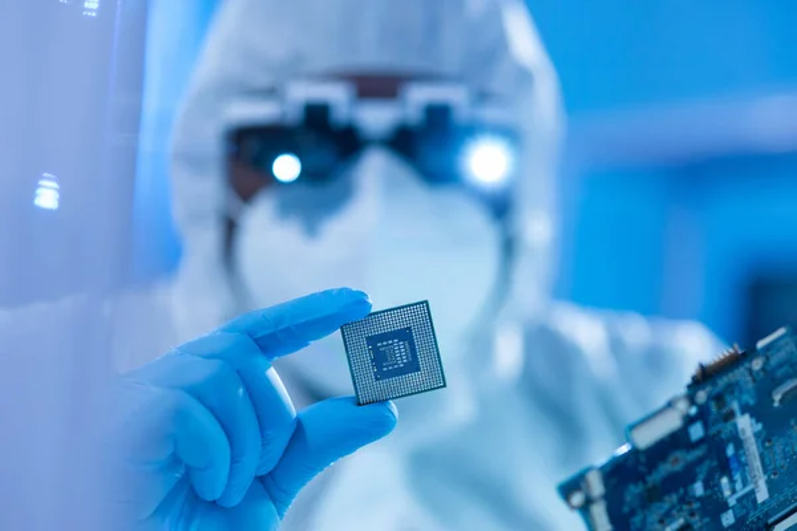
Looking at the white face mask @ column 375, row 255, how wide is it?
Roughly 6.1 inches
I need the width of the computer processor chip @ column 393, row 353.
Roughly 1.4 inches
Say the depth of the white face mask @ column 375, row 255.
Roughly 24.4 inches
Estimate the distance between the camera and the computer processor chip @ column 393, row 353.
Roughly 16.5 inches
